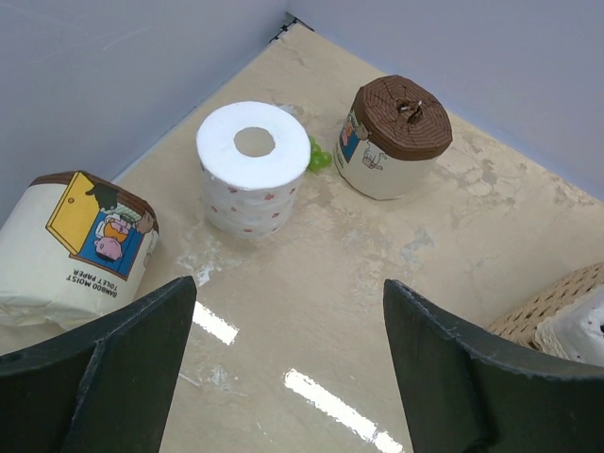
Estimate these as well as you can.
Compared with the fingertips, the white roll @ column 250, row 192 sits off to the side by 4.4 cm left.
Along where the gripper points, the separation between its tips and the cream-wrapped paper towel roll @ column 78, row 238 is 10.9 cm.
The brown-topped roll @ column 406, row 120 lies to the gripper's right.
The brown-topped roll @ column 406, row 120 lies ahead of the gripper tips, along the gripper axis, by 28.7 cm.
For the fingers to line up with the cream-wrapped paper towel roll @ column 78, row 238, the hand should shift 17.4 cm left.
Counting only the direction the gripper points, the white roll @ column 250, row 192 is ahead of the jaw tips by 17.2 cm.
